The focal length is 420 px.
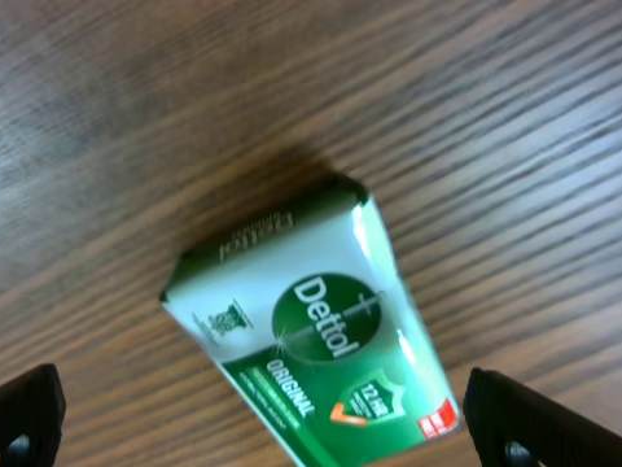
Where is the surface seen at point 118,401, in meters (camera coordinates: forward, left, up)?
(0.146, 0.070, -0.061)

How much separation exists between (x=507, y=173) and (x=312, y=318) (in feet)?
0.228

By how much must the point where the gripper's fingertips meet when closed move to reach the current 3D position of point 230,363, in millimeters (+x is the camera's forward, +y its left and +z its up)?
(16, 13, 0)

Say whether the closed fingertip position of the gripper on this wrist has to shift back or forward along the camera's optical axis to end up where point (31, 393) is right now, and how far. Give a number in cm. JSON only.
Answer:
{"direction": "back", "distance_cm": 1.7}

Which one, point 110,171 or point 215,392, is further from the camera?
point 215,392

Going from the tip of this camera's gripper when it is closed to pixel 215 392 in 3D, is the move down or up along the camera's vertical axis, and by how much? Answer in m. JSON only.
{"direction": "down", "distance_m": 0.023}

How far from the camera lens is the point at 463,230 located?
131 millimetres

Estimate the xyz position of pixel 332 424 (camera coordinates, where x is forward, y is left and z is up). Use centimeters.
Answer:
(12.4, -0.6, -5.6)

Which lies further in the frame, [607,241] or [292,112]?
[607,241]

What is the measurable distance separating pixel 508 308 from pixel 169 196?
0.116 m

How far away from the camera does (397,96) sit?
110mm

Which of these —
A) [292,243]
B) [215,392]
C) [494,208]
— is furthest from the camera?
[215,392]

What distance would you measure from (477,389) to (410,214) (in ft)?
0.167

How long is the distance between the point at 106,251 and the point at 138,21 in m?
0.063

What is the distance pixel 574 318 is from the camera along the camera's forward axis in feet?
0.500

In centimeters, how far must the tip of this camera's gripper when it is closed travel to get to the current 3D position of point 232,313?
2.0

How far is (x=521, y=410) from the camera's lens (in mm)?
79

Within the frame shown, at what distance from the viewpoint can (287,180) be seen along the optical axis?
0.381 ft

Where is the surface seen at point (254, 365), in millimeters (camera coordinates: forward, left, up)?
(111, 15, -35)

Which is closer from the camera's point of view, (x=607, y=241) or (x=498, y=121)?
(x=498, y=121)

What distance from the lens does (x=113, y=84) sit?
3.91 inches

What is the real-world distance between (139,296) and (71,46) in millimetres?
72

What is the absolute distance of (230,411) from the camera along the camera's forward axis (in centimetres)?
15.5

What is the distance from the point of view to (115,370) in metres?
0.140

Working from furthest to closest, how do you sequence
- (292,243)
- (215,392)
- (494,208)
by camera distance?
(215,392) > (494,208) > (292,243)

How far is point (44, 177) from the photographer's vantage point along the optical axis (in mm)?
107

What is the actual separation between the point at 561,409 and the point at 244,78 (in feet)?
0.311
